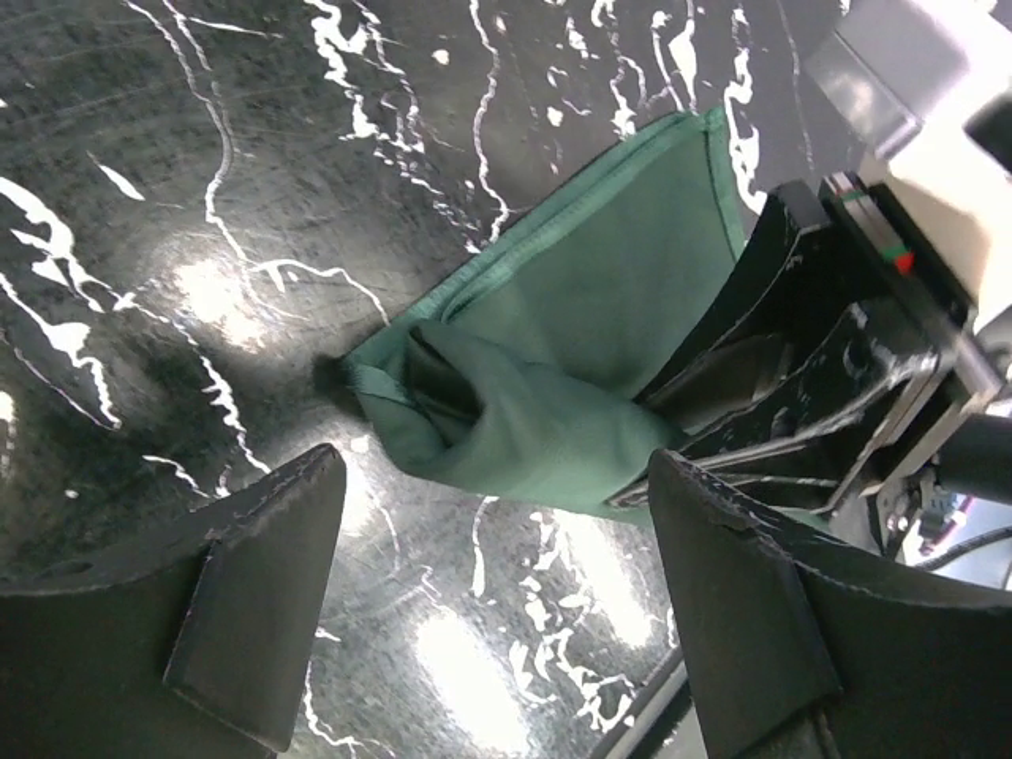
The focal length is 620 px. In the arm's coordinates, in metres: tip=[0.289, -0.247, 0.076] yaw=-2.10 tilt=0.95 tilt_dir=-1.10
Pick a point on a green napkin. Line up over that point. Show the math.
Green napkin: at (500, 386)
Going straight down, the gripper lands at: (404, 433)
Error right in the image ≈ 0.020 m
Error up in the image ≈ 0.015 m
Image right, in the arm's axes = (cos(yaw), sin(yaw)) = (cos(-2.10), sin(-2.10)) = (-0.505, -0.863)
Image up, in the arm's axes = (-sin(yaw), cos(yaw)) = (0.863, -0.505)
Move = error right × image right + error up × image up = 0.020 × (-0.505, -0.863) + 0.015 × (0.863, -0.505) = (0.003, -0.025) m
New position = tip + move = (0.289, -0.247) + (0.003, -0.025) = (0.292, -0.272) m
Length of the move = √(0.003² + (-0.025)²) = 0.025 m
Already lined up (within 0.02 m)? 0.025 ≥ 0.02, so no
